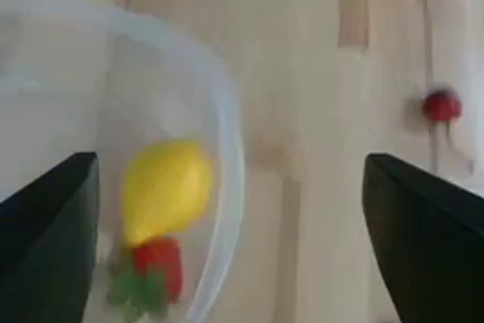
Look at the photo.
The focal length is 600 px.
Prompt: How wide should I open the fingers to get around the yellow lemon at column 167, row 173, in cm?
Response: Probably around 4.2 cm.

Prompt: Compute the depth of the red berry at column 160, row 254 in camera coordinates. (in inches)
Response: It's about 11.4 in away.

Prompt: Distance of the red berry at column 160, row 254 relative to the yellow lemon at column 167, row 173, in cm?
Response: roughly 4.0 cm

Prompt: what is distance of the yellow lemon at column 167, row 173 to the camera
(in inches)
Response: The yellow lemon at column 167, row 173 sits about 11.4 in away.

